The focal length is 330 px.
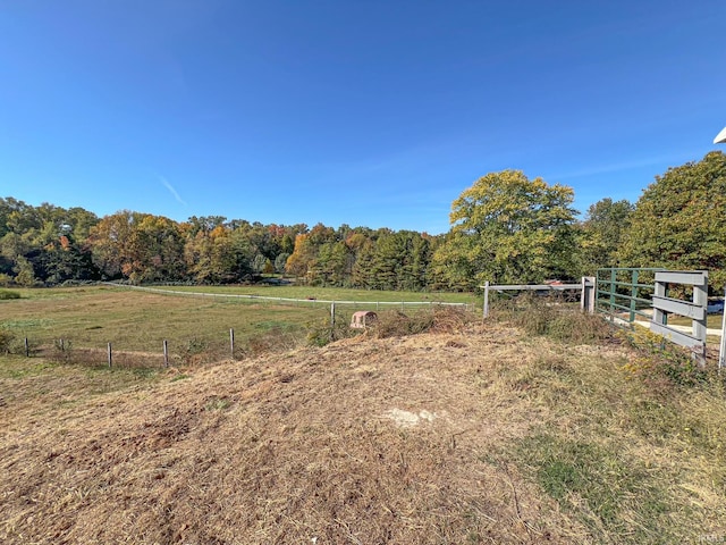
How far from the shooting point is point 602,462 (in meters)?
2.57

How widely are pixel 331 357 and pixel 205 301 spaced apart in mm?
36441

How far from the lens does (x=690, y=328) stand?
8.73m

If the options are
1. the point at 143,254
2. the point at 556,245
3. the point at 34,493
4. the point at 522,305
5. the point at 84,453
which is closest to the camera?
the point at 34,493

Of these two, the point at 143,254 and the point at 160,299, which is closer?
the point at 160,299

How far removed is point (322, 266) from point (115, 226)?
140 feet

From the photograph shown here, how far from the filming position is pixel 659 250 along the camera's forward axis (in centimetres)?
1639

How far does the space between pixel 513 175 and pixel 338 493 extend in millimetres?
17729

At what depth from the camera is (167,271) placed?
2596 inches

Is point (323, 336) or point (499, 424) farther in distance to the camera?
point (323, 336)

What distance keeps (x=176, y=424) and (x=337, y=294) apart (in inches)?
1725

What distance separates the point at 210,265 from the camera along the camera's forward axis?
210 ft

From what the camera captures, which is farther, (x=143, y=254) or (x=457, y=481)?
(x=143, y=254)

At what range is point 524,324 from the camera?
6.97 metres

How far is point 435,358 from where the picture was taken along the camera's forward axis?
17.8 feet

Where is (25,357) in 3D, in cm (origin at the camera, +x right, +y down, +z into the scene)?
(-1286, 322, 1257)

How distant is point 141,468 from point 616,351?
6276 mm

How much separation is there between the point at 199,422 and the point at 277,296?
41.2 m

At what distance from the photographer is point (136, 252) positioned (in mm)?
64500

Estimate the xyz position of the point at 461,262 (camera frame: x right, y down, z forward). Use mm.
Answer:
(5359, -527, 18016)

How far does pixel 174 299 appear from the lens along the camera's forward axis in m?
40.5

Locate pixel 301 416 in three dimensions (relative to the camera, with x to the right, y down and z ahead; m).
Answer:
(-0.69, 1.61, 3.70)

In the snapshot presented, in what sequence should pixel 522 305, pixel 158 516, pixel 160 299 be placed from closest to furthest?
pixel 158 516
pixel 522 305
pixel 160 299
